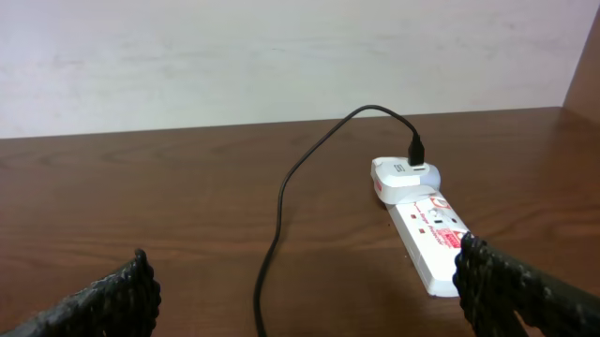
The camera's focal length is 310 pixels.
Q1. Along the viewing direction, how far away is pixel <63, 215> (centimetres)? No need to be exact.
A1. Approx. 39 centimetres.

Q2. Please give distance of pixel <565, 191> from pixel <416, 79>. Measure in centimetres. No need to be exact.
A2. Approx. 30 centimetres.

Q3. Find out if pixel <404, 164> is farther than 10 centimetres from the camera
A3. Yes.

Q4. Give the depth of pixel <352, 67> relative to the camera. Measure in centimetres. No need to be exact.
A4. Approx. 56 centimetres.

Q5. How much distance separates the camera from pixel <277, 215> (centimetres)? No need to be exact.
A5. Approx. 36 centimetres.

